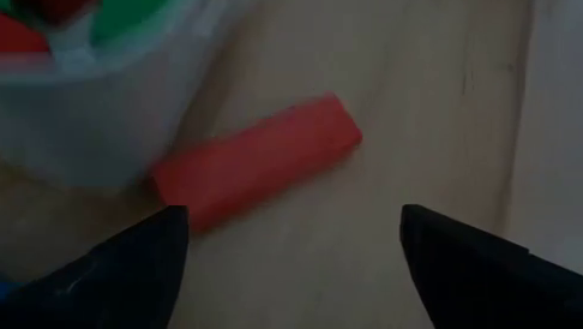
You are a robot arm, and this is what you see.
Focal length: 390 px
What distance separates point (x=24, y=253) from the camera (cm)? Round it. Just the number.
12
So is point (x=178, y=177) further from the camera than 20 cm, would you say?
No
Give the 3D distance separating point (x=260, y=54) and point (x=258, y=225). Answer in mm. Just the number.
79
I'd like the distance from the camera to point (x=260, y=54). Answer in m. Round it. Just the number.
0.18
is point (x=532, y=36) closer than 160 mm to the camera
No
